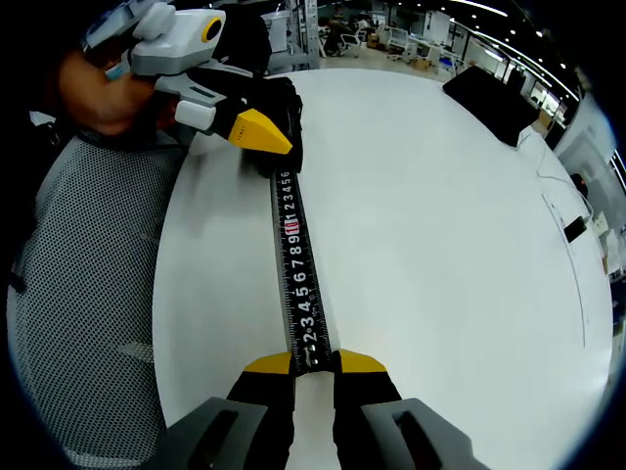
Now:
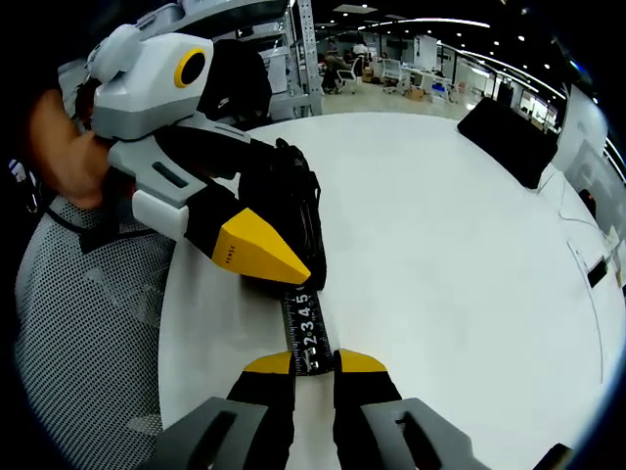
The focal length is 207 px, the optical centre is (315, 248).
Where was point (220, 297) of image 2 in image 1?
[220, 188]
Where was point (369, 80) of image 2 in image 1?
[373, 46]
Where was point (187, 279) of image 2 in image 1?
[193, 182]
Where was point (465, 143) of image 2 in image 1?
[450, 103]
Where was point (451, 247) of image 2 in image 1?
[413, 162]
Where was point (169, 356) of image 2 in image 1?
[170, 241]
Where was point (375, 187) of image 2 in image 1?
[353, 118]
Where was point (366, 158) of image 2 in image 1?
[349, 100]
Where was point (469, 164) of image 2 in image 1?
[446, 114]
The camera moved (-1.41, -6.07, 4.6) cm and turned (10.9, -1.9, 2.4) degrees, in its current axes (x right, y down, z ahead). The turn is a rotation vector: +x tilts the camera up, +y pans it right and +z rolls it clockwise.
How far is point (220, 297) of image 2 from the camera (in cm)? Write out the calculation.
In image 1: (220, 188)
Lens distortion: too large to triangulate
Depth ≈ 15.8 cm
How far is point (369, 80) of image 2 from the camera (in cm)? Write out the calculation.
In image 1: (373, 46)
Lens distortion: too large to triangulate
Depth ≈ 302.3 cm
